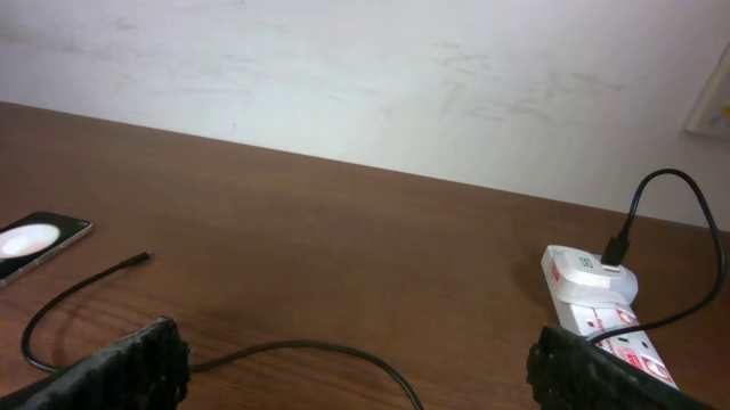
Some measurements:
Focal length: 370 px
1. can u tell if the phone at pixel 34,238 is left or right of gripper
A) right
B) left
B
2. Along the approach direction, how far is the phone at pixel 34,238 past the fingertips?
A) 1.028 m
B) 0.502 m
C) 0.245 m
C
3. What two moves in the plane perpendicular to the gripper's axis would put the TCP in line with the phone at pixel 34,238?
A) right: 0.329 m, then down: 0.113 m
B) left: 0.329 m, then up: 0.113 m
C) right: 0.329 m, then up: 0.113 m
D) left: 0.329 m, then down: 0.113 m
D
